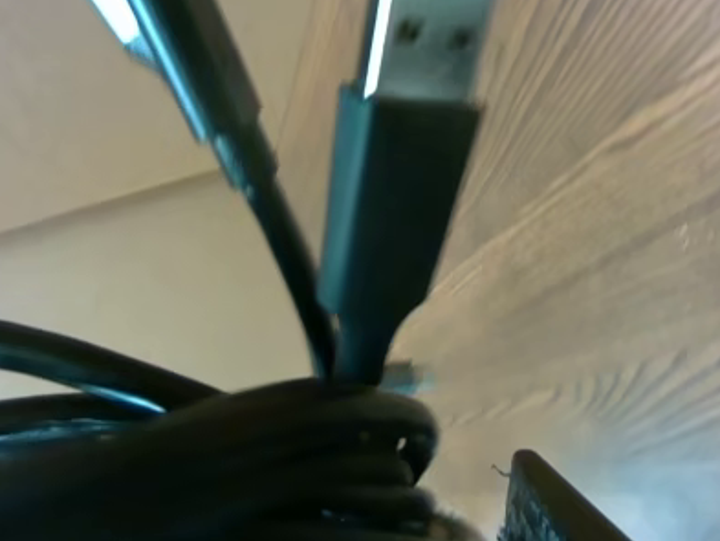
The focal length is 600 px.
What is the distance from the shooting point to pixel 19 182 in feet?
2.756

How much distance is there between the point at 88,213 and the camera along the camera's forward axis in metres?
1.027

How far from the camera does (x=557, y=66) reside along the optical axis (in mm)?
442

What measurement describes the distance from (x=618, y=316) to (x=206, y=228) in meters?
0.777

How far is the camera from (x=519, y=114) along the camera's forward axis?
49.7cm

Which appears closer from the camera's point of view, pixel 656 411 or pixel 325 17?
pixel 656 411

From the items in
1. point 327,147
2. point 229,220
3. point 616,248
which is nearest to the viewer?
point 616,248

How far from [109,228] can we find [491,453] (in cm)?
72.2

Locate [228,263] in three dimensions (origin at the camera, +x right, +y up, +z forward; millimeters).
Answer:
(-233, 13, 1070)

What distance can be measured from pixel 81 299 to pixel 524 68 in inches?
31.61

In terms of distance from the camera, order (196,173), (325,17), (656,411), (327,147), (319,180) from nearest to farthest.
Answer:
(656,411), (325,17), (327,147), (319,180), (196,173)

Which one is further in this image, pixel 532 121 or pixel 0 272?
pixel 0 272

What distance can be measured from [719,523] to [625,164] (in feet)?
1.024

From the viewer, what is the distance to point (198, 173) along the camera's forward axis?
1.024m

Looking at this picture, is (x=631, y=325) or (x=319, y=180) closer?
(x=631, y=325)

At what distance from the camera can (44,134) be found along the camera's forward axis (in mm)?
772

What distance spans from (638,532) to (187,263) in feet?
2.598

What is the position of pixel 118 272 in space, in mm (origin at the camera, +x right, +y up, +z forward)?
(-402, -3, 1011)

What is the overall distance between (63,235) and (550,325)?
0.811 metres

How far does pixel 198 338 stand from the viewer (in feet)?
3.320

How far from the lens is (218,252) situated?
1072mm

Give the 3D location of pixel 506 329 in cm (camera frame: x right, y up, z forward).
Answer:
(16.0, -6.4, 64.2)

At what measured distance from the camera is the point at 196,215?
3.545ft
